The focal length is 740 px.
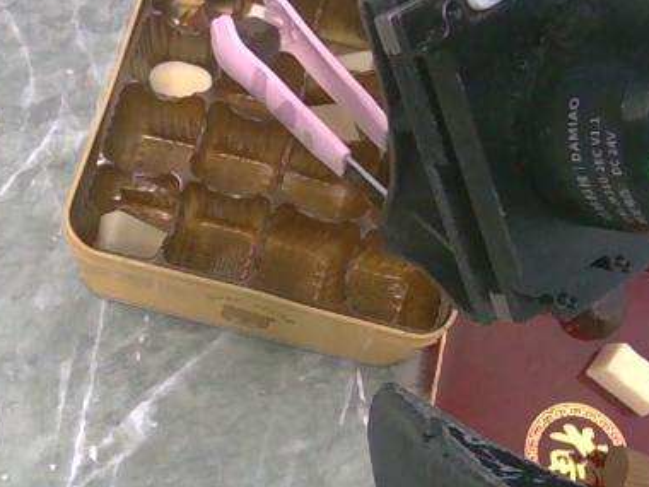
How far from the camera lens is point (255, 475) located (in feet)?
1.15

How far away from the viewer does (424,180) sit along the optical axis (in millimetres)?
241

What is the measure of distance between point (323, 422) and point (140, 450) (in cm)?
9.1

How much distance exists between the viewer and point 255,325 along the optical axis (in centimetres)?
35.9

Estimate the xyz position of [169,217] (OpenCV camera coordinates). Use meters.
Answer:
(-0.077, -0.013, 0.360)

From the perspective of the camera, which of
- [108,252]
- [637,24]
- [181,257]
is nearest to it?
[637,24]

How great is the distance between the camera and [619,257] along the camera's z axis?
0.21 meters

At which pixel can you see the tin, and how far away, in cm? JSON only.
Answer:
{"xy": [253, 305], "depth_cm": 33.6}

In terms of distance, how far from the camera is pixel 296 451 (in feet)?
1.17

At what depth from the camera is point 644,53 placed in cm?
15.8

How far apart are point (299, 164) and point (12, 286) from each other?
6.25 inches

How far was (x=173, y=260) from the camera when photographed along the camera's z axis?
0.34m

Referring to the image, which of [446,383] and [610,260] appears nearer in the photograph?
[610,260]

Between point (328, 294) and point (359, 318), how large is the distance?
1.86 inches

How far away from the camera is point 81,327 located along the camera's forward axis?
35.5 cm

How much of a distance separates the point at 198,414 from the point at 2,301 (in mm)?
114

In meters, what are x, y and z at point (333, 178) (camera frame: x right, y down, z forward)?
(0.003, -0.033, 0.388)

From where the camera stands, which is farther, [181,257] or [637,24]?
[181,257]
